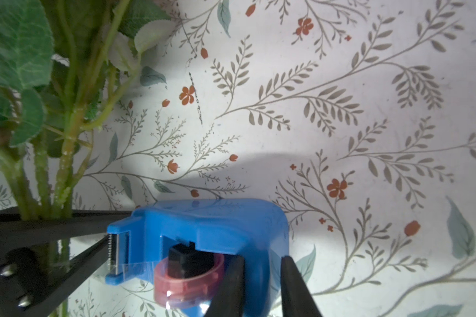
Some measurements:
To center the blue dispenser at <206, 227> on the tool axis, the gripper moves 3.0 cm to the left and 1.6 cm up.
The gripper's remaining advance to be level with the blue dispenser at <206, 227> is 1.0 cm.
